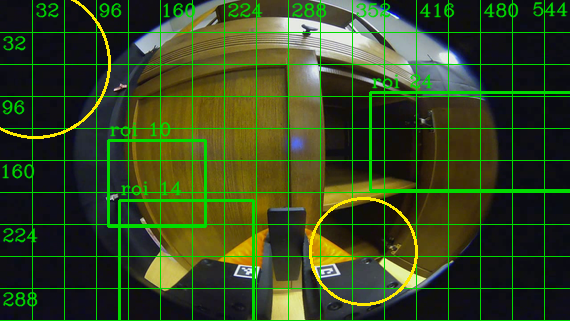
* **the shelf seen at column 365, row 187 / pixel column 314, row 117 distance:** 206 mm
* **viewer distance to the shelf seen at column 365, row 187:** 244 mm
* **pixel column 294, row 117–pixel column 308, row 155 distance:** 42 mm
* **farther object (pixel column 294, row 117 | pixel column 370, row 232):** pixel column 370, row 232
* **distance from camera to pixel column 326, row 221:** 554 mm
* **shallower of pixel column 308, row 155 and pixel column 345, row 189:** pixel column 308, row 155
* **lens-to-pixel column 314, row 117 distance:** 126 mm
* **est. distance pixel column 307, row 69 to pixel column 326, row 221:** 615 mm
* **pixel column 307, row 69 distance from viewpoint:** 114 mm
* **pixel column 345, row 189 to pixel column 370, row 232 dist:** 306 mm
